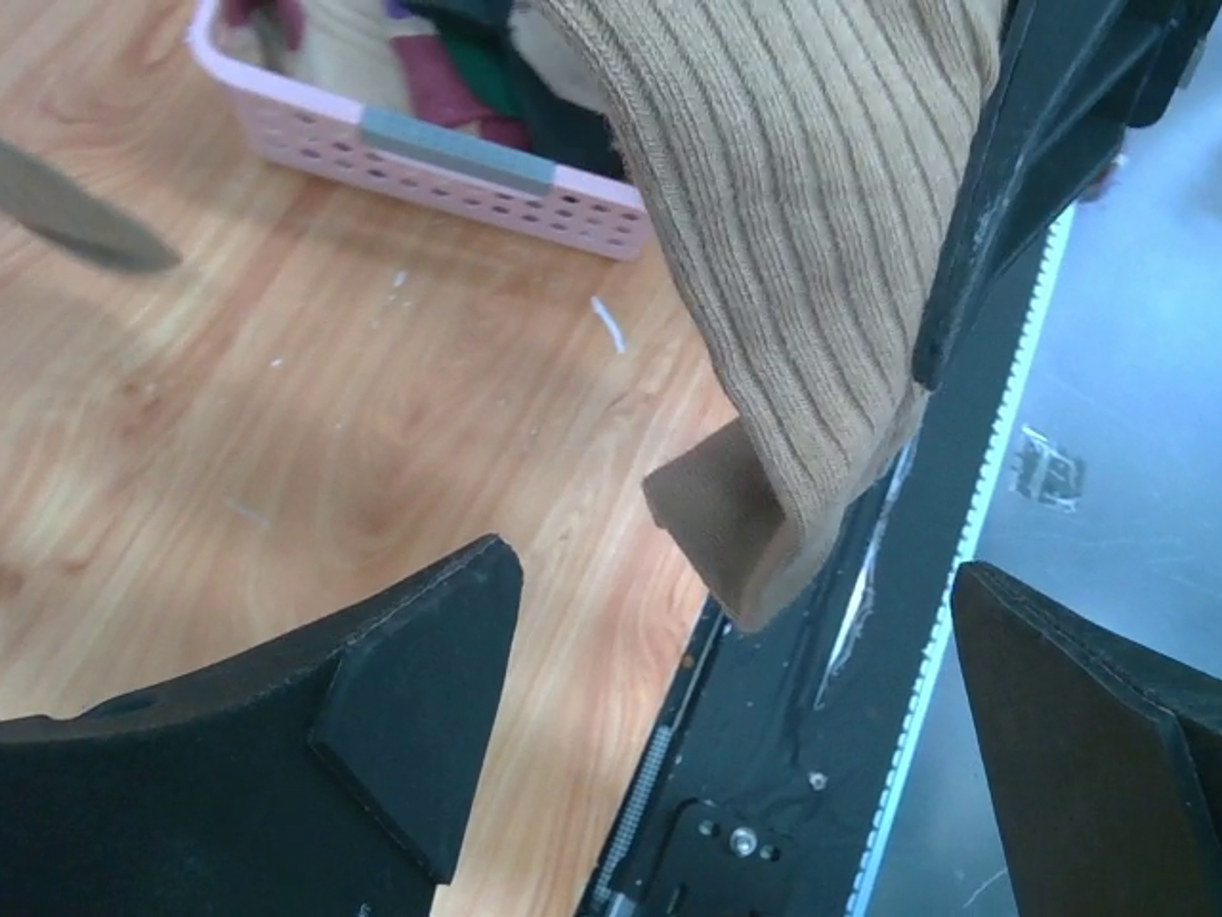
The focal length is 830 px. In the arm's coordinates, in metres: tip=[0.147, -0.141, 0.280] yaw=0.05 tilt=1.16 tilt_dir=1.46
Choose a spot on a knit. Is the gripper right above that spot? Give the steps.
Knit: pixel (793, 106)
Going straight down, the gripper lands at: (728, 569)
Error right in the picture ≈ -0.011 m (measured in the arm's xy plane; from this camera angle, the point appears right of the landing spot)
Error up in the picture ≈ 0.056 m
Picture right, in the arm's axes = (cos(yaw), sin(yaw)) = (cos(0.05), sin(0.05)) = (0.999, 0.050)
Picture up, in the arm's axes = (-sin(yaw), cos(yaw)) = (-0.050, 0.999)
Move = error right × picture right + error up × picture up = -0.011 × (0.999, 0.050) + 0.056 × (-0.050, 0.999) = (-0.014, 0.055) m
Goal = tip + move = (0.147, -0.141) + (-0.014, 0.055) = (0.133, -0.086) m
Length of the move = √((-0.014)² + 0.055²) = 0.057 m
Lined up (within 0.02 m)? 0.057 ≥ 0.02, so no
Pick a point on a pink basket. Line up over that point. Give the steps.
Pink basket: pixel (327, 134)
Going straight down, the gripper lands at: (728, 569)
Error right in the picture ≈ -0.118 m
Error up in the picture ≈ 0.211 m
Picture right, in the arm's axes = (cos(yaw), sin(yaw)) = (cos(0.05), sin(0.05)) = (0.999, 0.050)
Picture up, in the arm's axes = (-sin(yaw), cos(yaw)) = (-0.050, 0.999)
Move = error right × picture right + error up × picture up = -0.118 × (0.999, 0.050) + 0.211 × (-0.050, 0.999) = (-0.128, 0.205) m
Goal = tip + move = (0.147, -0.141) + (-0.128, 0.205) = (0.019, 0.064) m
Length of the move = √((-0.128)² + 0.205²) = 0.242 m
Lined up before moving (within 0.02 m)? 0.242 ≥ 0.02, so no
